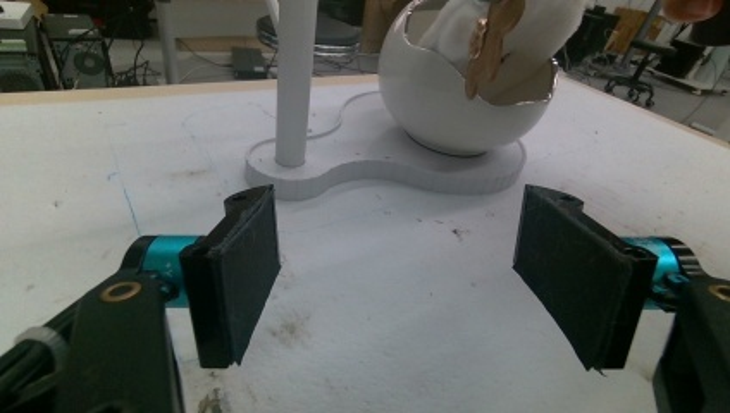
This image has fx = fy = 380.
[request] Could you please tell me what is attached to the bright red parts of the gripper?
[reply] Those parts are teal, with black finger pads attached.
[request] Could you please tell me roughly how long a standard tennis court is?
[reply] About 23.8 metres (78 feet).
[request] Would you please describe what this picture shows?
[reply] Two black gripper fingers with teal parts reach over a scuffed white table towards a wavy white base holding a pole and a round, eggshell-like white bowl, with a cluttered room behind.
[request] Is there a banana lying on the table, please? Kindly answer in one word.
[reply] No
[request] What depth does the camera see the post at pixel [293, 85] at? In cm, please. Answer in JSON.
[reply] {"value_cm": 22.1}
